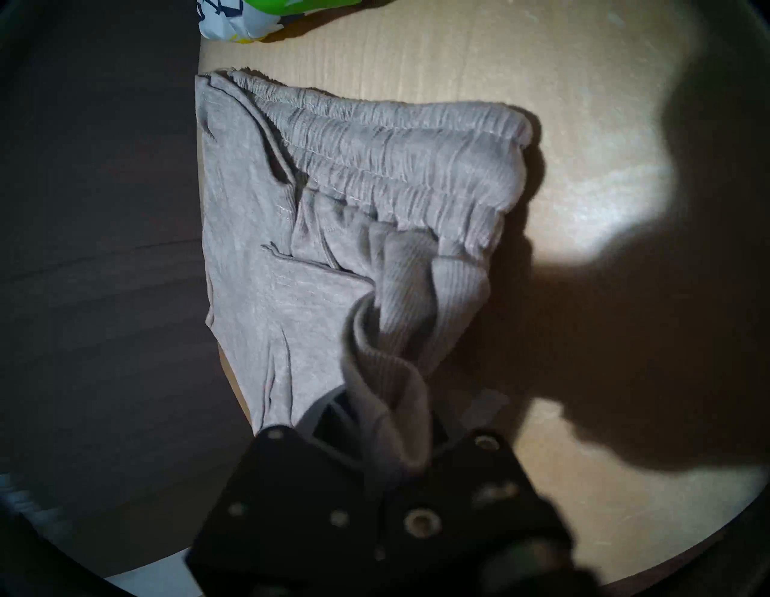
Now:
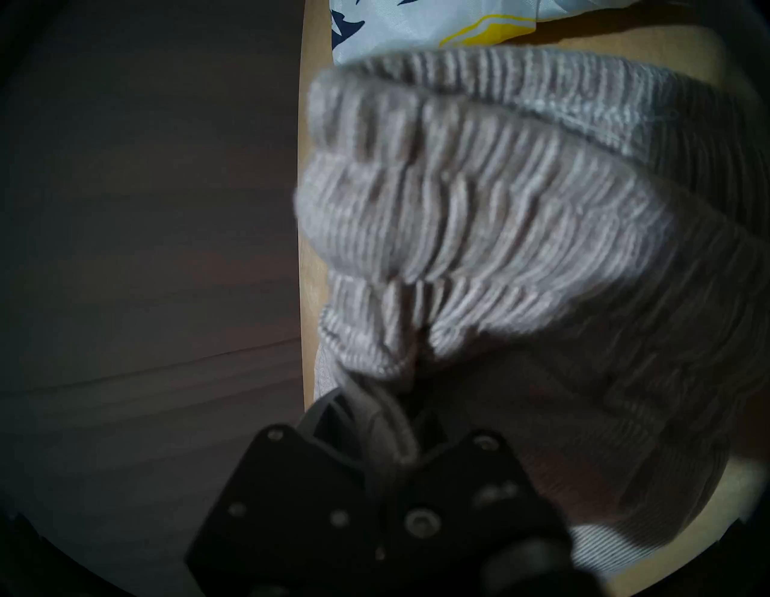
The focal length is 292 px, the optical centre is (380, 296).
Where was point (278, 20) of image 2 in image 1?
out of view
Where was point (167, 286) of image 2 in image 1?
[101, 180]
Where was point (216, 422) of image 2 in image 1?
[146, 308]
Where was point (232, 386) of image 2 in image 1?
[160, 275]
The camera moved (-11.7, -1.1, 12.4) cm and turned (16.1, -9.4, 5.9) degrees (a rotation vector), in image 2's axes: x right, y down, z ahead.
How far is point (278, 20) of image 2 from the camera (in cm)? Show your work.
Match in image 1: out of view, so can't triangulate
Depth by eye ≈ 59.3 cm
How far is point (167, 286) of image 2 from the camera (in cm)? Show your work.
Match in image 1: (101, 180)
Lens distortion: too large to triangulate
Depth by eye ≈ 70.2 cm
